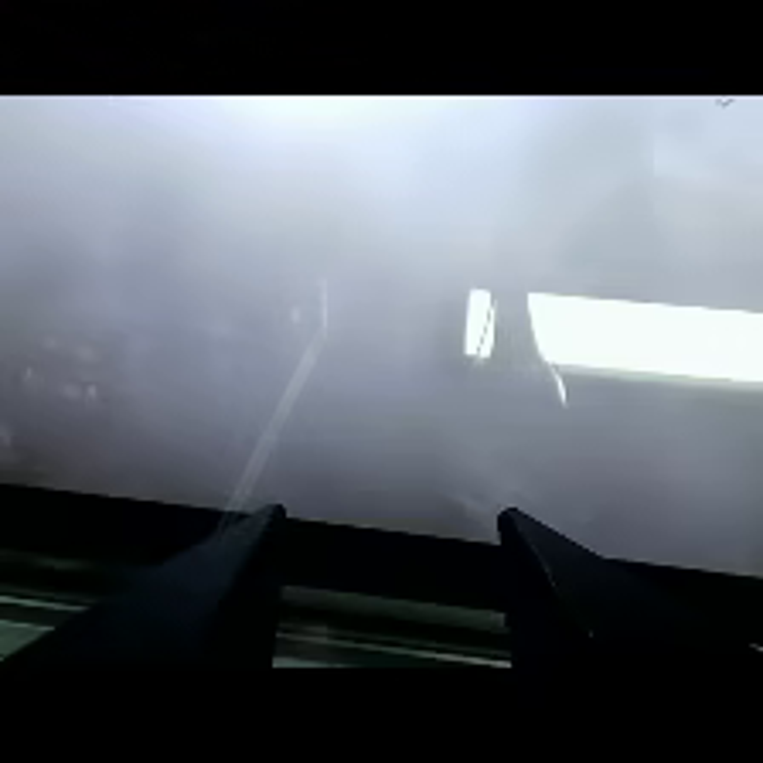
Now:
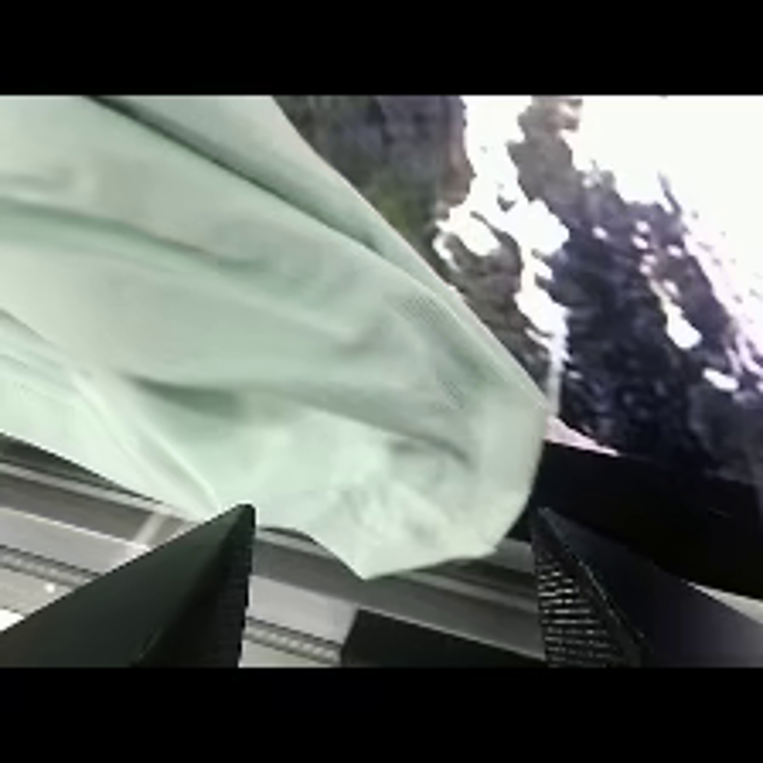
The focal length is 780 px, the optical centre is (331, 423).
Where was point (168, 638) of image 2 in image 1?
on the gripper
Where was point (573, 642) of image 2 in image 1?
moved
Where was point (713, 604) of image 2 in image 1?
on the gripper
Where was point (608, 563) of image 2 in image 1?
on the gripper
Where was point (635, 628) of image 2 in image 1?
on the gripper
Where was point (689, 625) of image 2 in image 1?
on the gripper
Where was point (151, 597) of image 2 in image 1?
on the gripper
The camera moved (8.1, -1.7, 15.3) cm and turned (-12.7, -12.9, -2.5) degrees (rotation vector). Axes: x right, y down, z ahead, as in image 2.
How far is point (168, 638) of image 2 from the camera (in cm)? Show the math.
Same point in image 1: it moves with the camera, so can't triangulate
Depth by eye ≈ 13.2 cm
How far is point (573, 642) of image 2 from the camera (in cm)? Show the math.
Same point in image 1: it moved, so can't triangulate
Depth by eye ≈ 14.4 cm
